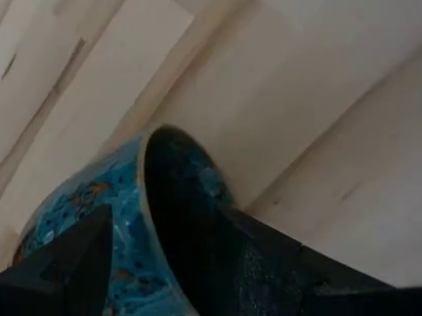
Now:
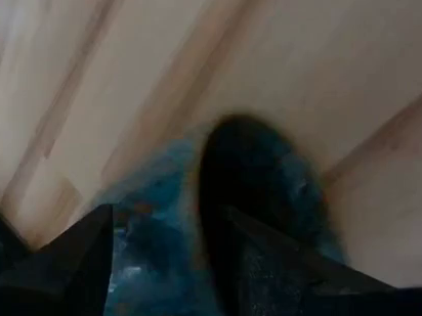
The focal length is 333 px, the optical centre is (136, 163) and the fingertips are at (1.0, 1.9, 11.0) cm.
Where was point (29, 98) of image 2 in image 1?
out of view
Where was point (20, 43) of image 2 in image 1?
out of view
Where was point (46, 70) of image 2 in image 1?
[3, 126]
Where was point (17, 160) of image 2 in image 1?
out of view
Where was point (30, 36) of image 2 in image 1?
out of view
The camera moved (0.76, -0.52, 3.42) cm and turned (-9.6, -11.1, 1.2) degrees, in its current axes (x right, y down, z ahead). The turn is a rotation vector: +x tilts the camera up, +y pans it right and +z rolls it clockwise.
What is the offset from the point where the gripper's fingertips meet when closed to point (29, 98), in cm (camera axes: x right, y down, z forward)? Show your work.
Same point in image 1: out of view, so can't triangulate
Depth ≈ 24.5 cm
Right of the camera = (x - centre x) · depth / focal length = (29 - 136) · 24.5 / 333 = -7.9 cm
Down from the camera = (y - centre y) · depth / focal length = (98 - 163) · 24.5 / 333 = -4.8 cm
From the fingertips = (right, down, depth) - fingertips = (-7.9, -4.8, 24.5) - (1.0, 1.9, 11.0) = (-8.9, -6.7, 13.5) cm
If I closed now, would that point be between the fingertips? no
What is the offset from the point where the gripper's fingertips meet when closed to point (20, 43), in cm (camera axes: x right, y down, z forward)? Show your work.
Same point in image 1: out of view, so can't triangulate
Depth ≈ 22.9 cm
Right of the camera = (x - centre x) · depth / focal length = (20 - 136) · 22.9 / 333 = -8.0 cm
Down from the camera = (y - centre y) · depth / focal length = (43 - 163) · 22.9 / 333 = -8.3 cm
From the fingertips = (right, down, depth) - fingertips = (-8.0, -8.3, 22.9) - (1.0, 1.9, 11.0) = (-9.0, -10.2, 11.9) cm
If I closed now, would that point be between the fingertips? no
